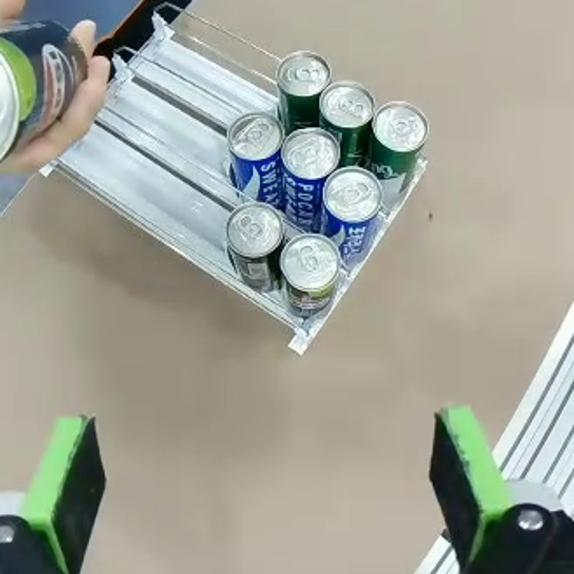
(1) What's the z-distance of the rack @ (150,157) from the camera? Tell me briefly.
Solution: About 708mm.
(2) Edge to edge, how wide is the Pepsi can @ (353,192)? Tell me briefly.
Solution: Best guess: 47mm.
